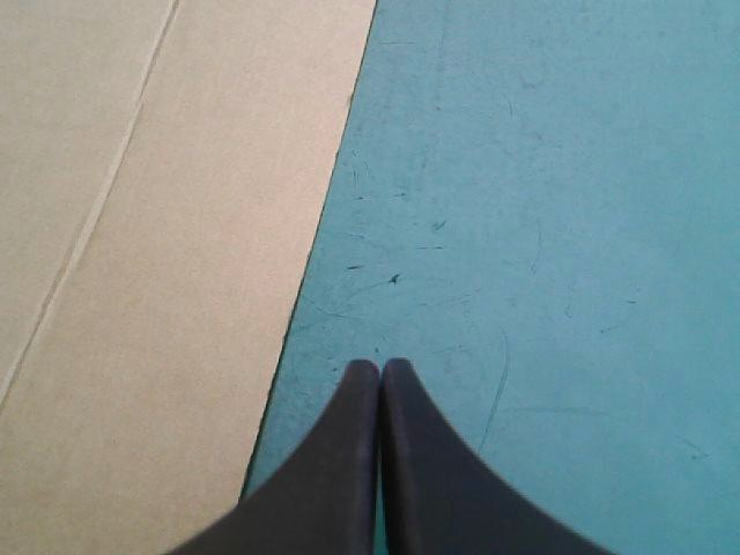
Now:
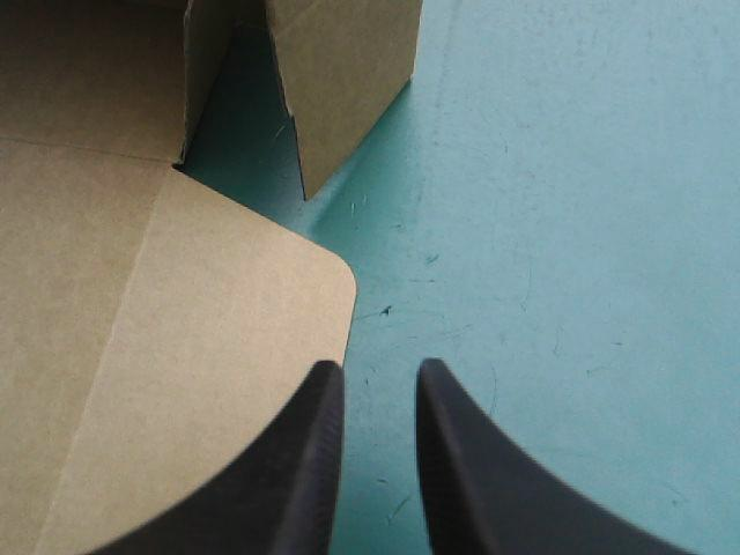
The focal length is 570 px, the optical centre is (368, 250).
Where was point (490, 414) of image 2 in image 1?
[503, 377]
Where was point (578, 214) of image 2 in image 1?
[587, 173]
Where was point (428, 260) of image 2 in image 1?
[435, 227]
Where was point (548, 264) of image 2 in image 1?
[558, 225]
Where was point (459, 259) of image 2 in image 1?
[467, 224]
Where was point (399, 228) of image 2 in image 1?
[404, 196]
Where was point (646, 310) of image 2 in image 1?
[661, 267]
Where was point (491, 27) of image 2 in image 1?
out of view
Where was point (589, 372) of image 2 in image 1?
[602, 332]
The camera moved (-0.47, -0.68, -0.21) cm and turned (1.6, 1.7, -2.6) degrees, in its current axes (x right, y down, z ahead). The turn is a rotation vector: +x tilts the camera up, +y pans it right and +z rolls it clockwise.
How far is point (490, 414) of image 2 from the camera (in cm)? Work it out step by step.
Match in image 1: (503, 377)
Lens distortion: small
Corrected for the turn = (503, 377) rotated by (-1.6, -1.7, 2.6) degrees = (480, 399)
Parallax in y = 399 - 414 = -15 px
Pixels from centre = 399 - 250 = 149 px
Depth = (focal length * move down - pixels from centre * move ahead) / parallax = (570 * (-0.68) - 149 * (-0.21)) / (-15) = (-387.6 - (-31.29)) / (-15) = -356.31 / (-15) = 23.8 cm
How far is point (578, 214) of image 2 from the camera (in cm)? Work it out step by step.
Match in image 1: (587, 173)
Lens distortion: small
Corrected for the turn = (587, 173) rotated by (-1.6, -1.7, 2.6) degrees = (570, 199)
Parallax in y = 199 - 214 = -15 px
Pixels from centre = 199 - 250 = -51 px
Depth = (focal length * move down - pixels from centre * move ahead) / parallax = (570 * (-0.68) - (-51) * (-0.21)) / (-15) = (-387.6 - 10.71) / (-15) = -398.31 / (-15) = 26.6 cm
